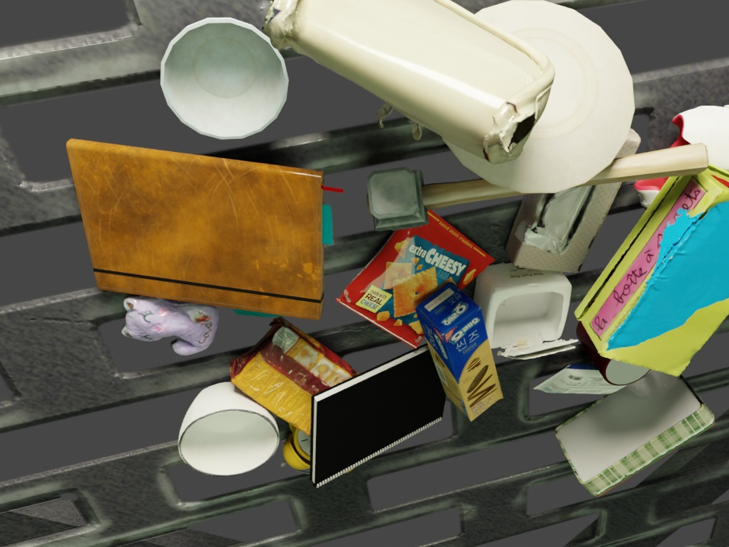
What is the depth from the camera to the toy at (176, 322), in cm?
75.6
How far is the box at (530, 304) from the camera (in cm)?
82.2
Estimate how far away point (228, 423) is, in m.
0.808
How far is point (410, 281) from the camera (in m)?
0.776
